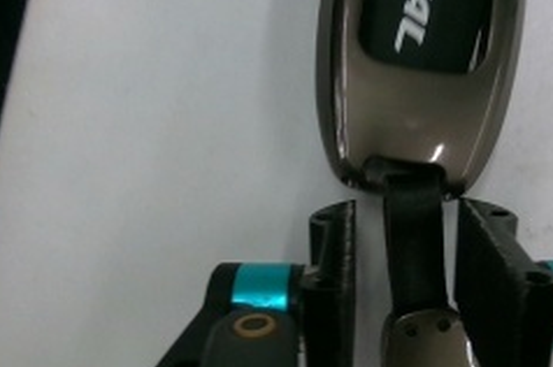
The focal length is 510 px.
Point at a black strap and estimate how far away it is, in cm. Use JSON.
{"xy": [412, 203], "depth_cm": 9.8}
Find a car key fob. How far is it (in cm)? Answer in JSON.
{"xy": [421, 5], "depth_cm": 10.2}
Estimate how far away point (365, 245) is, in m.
0.114
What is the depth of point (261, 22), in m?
0.114
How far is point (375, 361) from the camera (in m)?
0.114
